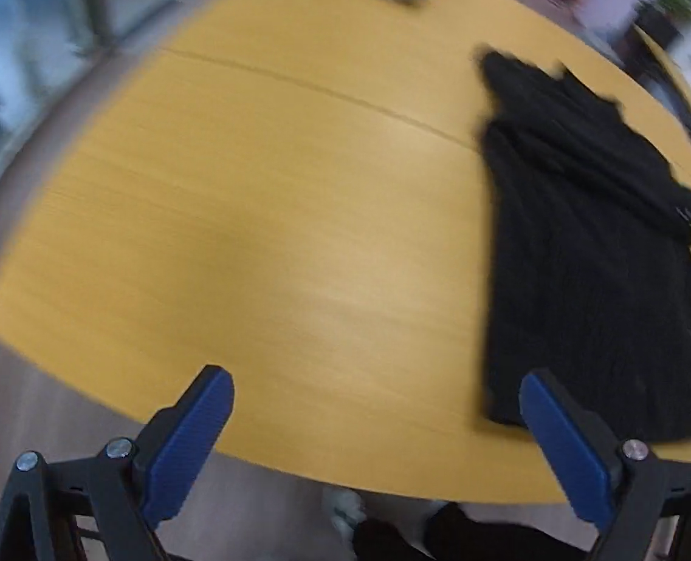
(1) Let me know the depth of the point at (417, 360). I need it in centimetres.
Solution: 31.8cm
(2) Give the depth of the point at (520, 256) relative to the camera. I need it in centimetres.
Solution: 37.7cm
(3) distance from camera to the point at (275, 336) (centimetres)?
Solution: 30.1cm
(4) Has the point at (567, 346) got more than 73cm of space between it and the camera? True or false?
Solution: False
